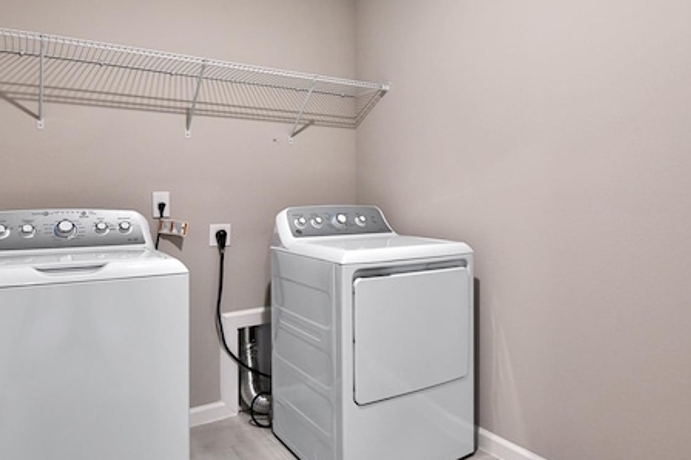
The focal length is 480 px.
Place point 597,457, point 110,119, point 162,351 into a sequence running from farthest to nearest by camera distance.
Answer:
point 110,119, point 597,457, point 162,351

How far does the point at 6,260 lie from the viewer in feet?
4.81

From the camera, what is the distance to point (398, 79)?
247 cm

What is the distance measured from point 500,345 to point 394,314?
1.86 ft

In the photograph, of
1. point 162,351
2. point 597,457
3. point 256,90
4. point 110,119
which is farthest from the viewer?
point 256,90

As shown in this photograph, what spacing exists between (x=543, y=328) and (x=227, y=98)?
1.76 meters

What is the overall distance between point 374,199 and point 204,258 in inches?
38.6

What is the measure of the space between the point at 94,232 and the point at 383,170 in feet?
4.81

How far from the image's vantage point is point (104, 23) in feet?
6.65

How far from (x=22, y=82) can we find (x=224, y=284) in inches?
48.3

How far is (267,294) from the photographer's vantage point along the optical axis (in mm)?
2530

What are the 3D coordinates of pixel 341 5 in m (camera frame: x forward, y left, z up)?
(2.74, 0.03, 1.29)

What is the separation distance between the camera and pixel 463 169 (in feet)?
7.06

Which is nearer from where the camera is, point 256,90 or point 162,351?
point 162,351

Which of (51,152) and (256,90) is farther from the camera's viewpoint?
(256,90)

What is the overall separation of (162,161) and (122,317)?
1047mm

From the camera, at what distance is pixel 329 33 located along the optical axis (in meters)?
2.69

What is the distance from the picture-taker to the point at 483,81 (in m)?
2.05

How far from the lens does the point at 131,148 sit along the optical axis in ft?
6.94

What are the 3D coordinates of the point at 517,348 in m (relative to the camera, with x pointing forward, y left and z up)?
(1.98, -0.69, -0.47)

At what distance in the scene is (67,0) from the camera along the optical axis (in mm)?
1947

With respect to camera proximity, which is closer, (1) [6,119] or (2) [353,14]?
(1) [6,119]

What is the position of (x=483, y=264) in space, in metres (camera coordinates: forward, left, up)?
(2.10, -0.59, -0.15)
